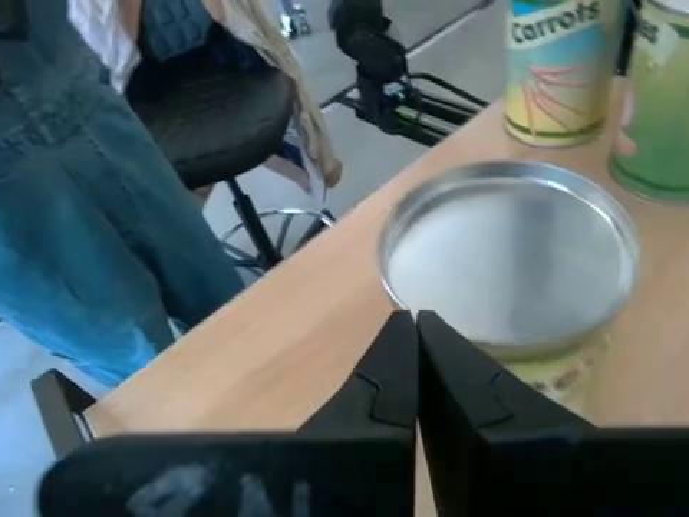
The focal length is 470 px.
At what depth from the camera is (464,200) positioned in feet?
0.466

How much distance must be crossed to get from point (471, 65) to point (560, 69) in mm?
2450

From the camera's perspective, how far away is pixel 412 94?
601mm

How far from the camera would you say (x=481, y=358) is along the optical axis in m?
0.077

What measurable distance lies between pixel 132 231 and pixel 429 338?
2.551ft

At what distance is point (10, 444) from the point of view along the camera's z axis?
155.1 cm

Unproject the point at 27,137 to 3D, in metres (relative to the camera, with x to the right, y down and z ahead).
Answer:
(-0.387, -0.149, 0.590)

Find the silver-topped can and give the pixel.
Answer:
(513, 266)

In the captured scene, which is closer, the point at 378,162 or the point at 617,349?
the point at 617,349

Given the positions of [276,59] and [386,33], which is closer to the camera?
[386,33]

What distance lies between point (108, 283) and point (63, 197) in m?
0.155

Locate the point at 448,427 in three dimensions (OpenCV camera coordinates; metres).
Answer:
(0.016, 0.026, 0.071)

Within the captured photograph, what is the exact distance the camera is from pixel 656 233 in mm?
224

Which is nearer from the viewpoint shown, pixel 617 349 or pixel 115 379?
pixel 617 349

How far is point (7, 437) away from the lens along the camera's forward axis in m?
1.576

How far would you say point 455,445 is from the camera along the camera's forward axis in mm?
68

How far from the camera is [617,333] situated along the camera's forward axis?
0.194 metres

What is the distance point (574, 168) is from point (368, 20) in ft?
1.169
